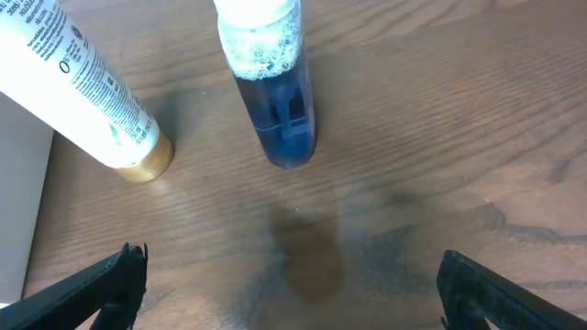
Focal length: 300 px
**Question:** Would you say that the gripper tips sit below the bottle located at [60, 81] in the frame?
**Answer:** yes

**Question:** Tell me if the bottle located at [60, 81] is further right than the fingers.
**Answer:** no

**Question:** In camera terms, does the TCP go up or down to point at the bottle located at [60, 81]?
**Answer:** up

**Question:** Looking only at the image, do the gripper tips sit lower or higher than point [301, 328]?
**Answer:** higher

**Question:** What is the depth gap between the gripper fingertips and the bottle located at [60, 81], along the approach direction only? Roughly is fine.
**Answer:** 86 mm

